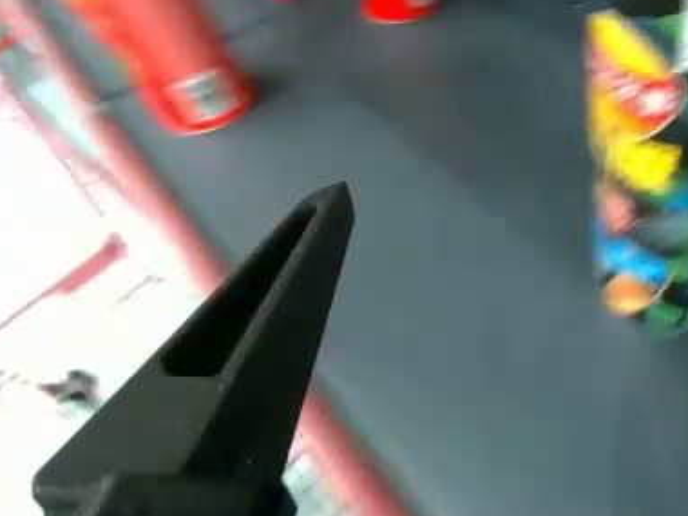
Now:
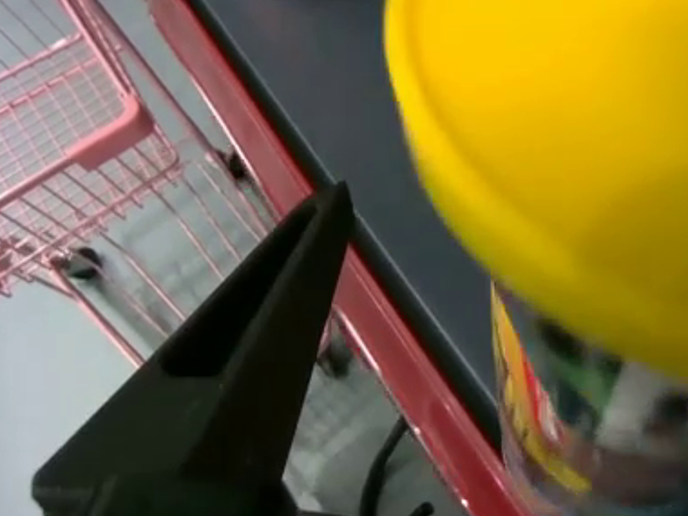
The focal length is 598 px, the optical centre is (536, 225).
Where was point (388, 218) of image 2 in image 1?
hidden
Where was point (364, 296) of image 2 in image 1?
hidden
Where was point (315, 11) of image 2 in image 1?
[229, 146]
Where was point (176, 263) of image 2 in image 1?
hidden
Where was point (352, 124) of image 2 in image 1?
[259, 239]
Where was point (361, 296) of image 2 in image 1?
hidden
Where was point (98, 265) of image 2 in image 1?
[84, 391]
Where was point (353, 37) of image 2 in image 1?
[261, 164]
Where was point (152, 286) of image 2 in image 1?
hidden
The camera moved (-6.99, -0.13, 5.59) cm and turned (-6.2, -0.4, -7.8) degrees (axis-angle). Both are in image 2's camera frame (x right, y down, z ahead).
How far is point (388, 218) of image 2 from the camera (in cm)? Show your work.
Same point in image 1: hidden, so can't triangulate
Depth by eye ~ 28.0 cm
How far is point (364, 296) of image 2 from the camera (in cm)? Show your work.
Same point in image 1: hidden, so can't triangulate
Depth by eye ~ 26.9 cm
